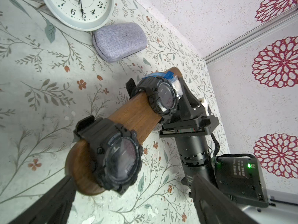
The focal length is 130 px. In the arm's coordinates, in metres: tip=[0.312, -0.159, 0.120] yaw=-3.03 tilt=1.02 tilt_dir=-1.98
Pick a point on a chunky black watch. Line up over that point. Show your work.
Chunky black watch: at (119, 155)
Where the gripper would land: (127, 180)
Offset right in the picture: about -0.010 m
Offset up in the picture: about 0.018 m
Picture right, in the arm's axes = (cos(yaw), sin(yaw)) = (cos(-3.03), sin(-3.03)) = (-0.994, -0.111)
Picture up, in the arm's axes = (-sin(yaw), cos(yaw)) = (0.111, -0.994)
Move = offset right * picture right + offset up * picture up = -0.010 * (-0.994, -0.111) + 0.018 * (0.111, -0.994) = (0.012, -0.017) m
Goal = tip + move = (0.312, -0.159) + (0.012, -0.017) = (0.324, -0.176) m
Distance to move = sqrt(0.012^2 + (-0.017)^2) = 0.021 m
Lined up before the move (within 0.02 m)? 0.021 >= 0.02, so no
